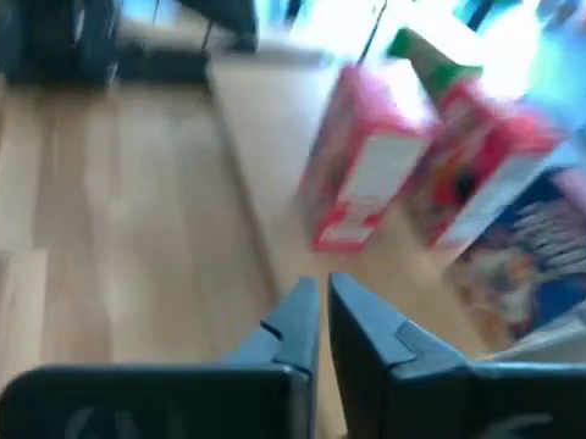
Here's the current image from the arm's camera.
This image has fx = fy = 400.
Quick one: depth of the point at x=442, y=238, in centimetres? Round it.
32 centimetres
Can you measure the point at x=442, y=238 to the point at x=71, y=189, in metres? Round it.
0.32 metres
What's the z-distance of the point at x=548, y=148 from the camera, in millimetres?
260 millimetres
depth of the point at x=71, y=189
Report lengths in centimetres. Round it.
34 centimetres
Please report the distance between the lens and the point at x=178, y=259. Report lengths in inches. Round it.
13 inches
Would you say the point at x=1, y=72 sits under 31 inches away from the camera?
yep
